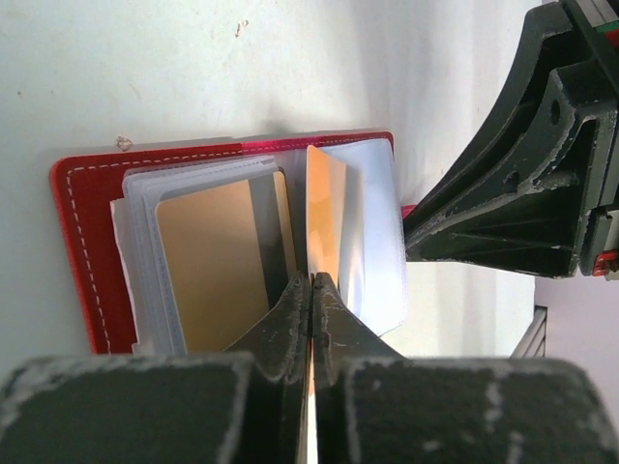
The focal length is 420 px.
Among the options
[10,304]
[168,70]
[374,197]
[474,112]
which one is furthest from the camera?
[474,112]

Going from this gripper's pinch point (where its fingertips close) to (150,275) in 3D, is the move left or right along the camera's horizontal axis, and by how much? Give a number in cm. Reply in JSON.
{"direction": "left", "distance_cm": 4.2}

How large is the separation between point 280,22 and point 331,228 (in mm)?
78

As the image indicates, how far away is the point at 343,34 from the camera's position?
18.1 centimetres

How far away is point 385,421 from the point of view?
0.101 feet

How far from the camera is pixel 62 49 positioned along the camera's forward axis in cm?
9.7

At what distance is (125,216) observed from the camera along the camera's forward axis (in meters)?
0.11

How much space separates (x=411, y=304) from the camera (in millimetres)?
251

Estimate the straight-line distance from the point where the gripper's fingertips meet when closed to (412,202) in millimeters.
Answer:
115

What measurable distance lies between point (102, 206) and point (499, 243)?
0.17 meters

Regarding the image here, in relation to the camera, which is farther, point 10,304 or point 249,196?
point 249,196

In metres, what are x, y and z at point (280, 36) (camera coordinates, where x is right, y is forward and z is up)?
(-0.011, 0.151, 0.071)

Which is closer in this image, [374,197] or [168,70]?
[168,70]

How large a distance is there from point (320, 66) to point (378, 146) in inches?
1.78

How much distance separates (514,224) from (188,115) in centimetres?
14.3

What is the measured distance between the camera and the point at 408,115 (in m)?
0.23

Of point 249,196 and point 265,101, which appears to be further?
point 265,101

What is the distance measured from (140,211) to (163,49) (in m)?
0.05

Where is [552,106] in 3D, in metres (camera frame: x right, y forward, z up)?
(0.076, 0.128, 0.039)

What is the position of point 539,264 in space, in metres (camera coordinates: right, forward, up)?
(0.105, 0.187, -0.015)

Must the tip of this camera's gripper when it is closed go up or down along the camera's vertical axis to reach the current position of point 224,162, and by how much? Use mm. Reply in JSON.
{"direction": "up", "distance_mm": 39}

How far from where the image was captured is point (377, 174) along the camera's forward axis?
0.19 metres

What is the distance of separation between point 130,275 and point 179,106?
51 millimetres

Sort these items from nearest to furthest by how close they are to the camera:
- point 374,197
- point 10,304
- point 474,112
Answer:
1. point 10,304
2. point 374,197
3. point 474,112

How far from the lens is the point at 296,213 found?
0.485 feet

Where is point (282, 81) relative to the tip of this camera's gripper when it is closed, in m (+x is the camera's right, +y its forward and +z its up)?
(-0.011, 0.005, 0.074)

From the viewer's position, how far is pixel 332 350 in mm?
80
